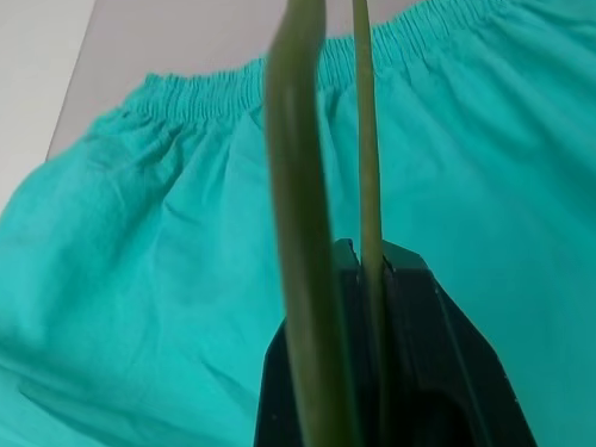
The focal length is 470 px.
- How far is the spot at pixel (550, 94) from me, looking through this camera? [centimeters] Number only.
= 17.8
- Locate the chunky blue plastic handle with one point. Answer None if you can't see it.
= None
- Give me the range from the camera to the spot at pixel (132, 242). [centimeters] Number only.
= 22.8
- Range to the shorts seen at (554, 182)? [centimeters] Number only. Answer None if you can't see it.
= 16.5
